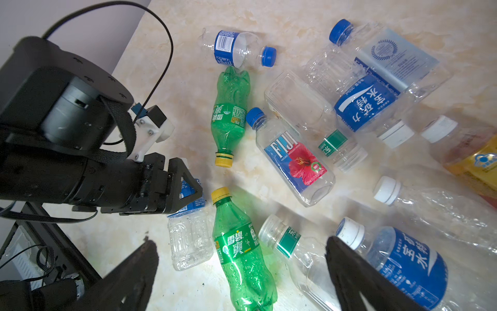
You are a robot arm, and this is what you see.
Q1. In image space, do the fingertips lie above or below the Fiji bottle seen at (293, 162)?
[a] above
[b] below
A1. b

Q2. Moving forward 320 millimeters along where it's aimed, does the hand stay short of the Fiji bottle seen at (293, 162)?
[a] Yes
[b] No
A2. b

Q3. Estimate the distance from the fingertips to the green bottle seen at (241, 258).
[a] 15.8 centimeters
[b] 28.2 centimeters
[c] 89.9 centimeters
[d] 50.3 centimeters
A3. a

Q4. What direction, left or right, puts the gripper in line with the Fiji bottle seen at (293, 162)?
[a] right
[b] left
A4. a

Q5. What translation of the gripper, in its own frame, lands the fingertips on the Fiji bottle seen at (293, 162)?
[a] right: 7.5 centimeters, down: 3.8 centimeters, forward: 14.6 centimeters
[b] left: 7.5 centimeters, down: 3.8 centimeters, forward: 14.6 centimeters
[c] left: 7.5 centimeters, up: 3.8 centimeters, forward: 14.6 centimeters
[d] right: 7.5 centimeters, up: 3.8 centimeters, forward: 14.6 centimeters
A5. a

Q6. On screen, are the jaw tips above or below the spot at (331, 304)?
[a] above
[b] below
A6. a

